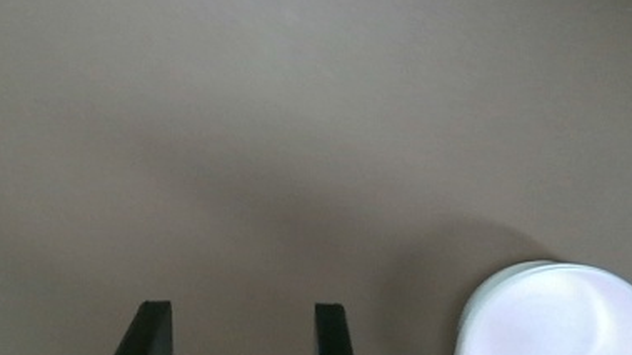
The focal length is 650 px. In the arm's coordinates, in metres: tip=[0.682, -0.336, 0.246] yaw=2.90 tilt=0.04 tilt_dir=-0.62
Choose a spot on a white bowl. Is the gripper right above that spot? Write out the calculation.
White bowl: at (564, 340)
Where the gripper would land: (281, 162)
Offset right in the image ≈ 0.174 m
Offset up in the image ≈ -0.109 m
Image right, in the arm's axes = (cos(yaw), sin(yaw)) = (cos(2.90), sin(2.90)) = (-0.971, 0.239)
Image up, in the arm's axes = (-sin(yaw), cos(yaw)) = (-0.239, -0.971)
Move = offset right × image right + offset up × image up = 0.174 × (-0.971, 0.239) + (-0.109) × (-0.239, -0.971) = (-0.143, 0.147) m
Target = tip + move = (0.682, -0.336) + (-0.143, 0.147) = (0.539, -0.189) m
Distance to move = √((-0.143)² + 0.147²) = 0.205 m
Lined up (within 0.02 m)? 0.205 ≥ 0.02, so no
